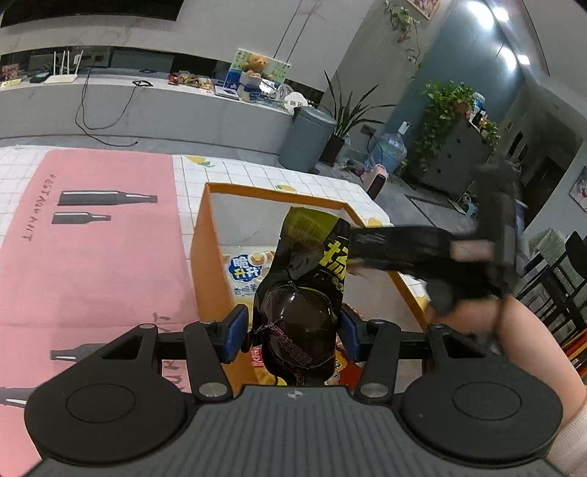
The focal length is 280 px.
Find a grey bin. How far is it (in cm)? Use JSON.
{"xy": [308, 136], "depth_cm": 150.6}
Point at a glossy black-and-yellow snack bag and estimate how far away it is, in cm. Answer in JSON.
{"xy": [305, 283], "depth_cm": 13.1}
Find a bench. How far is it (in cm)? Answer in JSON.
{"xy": [257, 173], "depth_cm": 59.5}
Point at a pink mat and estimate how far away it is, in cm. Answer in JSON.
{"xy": [92, 239], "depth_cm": 29.2}
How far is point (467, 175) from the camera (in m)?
2.828
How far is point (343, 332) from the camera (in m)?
0.123
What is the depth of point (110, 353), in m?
0.071
